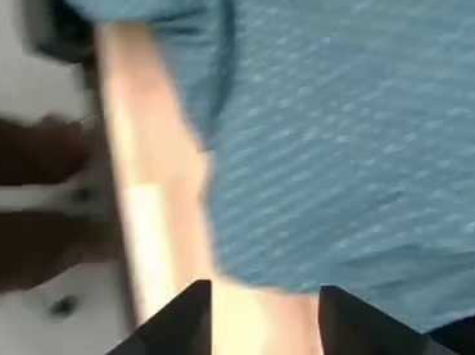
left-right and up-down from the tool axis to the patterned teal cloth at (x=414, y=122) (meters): right 0.076, up 0.035
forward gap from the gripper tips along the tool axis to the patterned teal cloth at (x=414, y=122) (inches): 4.1
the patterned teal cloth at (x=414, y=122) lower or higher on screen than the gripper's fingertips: higher
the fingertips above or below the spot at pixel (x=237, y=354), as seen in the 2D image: above
